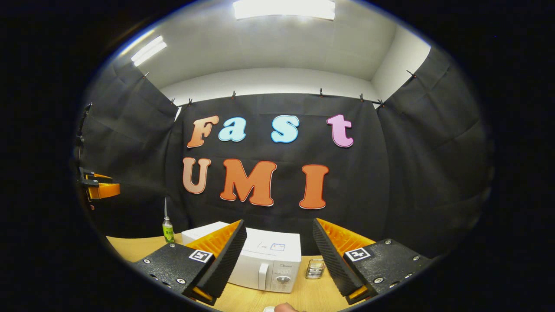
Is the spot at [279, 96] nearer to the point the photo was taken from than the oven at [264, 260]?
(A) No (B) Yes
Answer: A
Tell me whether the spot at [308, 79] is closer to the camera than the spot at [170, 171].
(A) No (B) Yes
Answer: A
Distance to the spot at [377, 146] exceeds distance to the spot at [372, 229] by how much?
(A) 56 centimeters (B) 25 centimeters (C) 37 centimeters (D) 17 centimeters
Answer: D
